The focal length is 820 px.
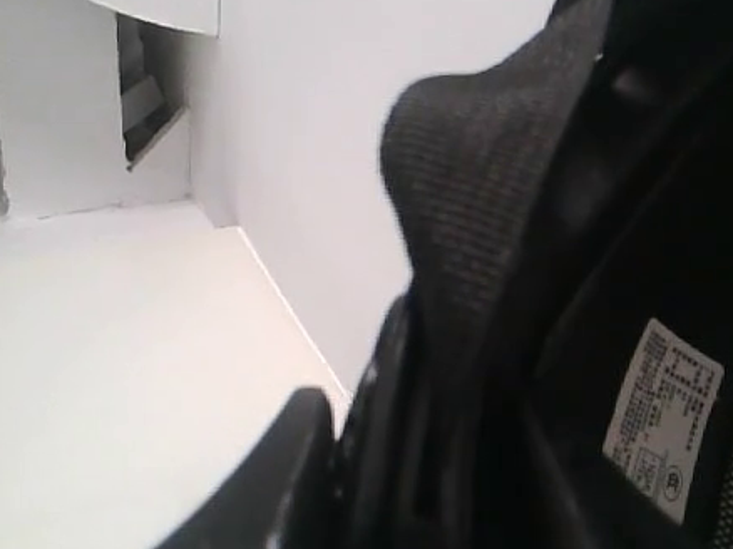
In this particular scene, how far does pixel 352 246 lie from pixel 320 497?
116.7 cm

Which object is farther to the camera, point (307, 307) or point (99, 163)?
point (99, 163)

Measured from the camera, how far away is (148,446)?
1.360 meters

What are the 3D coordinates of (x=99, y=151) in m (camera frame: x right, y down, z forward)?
(-0.623, -0.290, 1.972)

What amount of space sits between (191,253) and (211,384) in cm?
42.9

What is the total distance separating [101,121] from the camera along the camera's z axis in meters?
1.943

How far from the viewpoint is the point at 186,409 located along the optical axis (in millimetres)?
1418

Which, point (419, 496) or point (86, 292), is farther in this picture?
point (86, 292)

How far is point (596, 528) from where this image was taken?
80mm

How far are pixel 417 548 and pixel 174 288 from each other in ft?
5.420

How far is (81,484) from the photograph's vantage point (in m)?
1.309

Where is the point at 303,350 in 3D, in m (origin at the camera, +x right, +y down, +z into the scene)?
(-0.113, 0.137, 1.519)

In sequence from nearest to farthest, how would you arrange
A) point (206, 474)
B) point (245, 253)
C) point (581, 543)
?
point (581, 543) < point (206, 474) < point (245, 253)

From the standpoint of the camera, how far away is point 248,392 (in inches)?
56.76

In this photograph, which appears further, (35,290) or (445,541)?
(35,290)

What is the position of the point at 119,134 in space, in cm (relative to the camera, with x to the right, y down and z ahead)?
(-57.7, -33.0, 196.9)

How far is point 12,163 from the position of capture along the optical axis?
1.921 meters

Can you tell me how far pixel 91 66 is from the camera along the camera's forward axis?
6.156 ft

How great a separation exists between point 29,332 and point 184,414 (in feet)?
1.324

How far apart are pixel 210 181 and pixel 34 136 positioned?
15.94 inches

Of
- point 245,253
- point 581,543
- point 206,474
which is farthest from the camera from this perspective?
point 245,253

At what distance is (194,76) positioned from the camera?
1.868 m

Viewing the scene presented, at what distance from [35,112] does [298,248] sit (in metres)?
0.810
